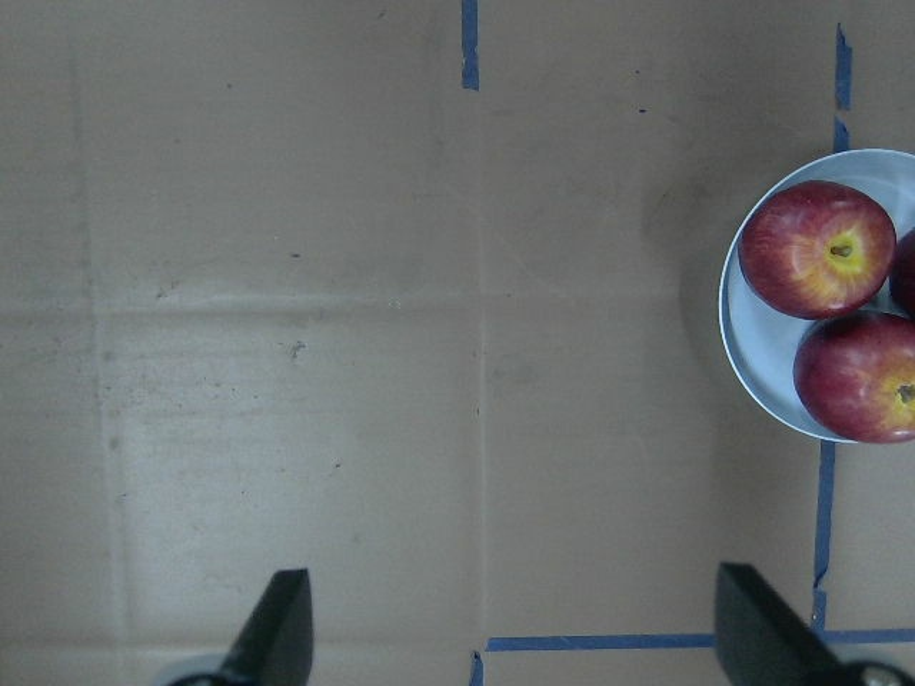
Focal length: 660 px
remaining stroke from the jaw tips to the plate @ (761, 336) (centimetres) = 26.9
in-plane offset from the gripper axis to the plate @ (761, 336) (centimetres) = right: 17.7; up: 3.6
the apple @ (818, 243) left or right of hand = right
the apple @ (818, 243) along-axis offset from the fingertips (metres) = 0.209
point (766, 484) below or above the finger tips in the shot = above
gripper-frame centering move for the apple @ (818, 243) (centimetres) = right: 17.9; up: 9.2
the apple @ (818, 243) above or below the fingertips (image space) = above
